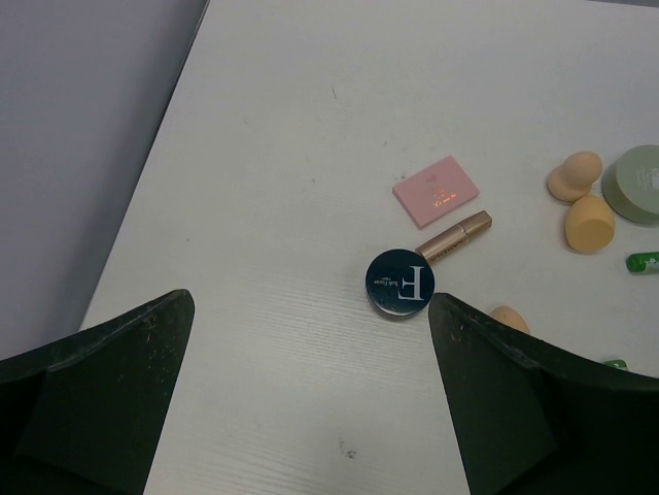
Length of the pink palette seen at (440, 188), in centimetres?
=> about 7.4 centimetres
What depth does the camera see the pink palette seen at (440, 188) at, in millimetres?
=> about 413 millimetres
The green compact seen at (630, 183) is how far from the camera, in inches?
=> about 15.0 inches
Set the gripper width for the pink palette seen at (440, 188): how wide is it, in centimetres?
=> about 5.1 centimetres
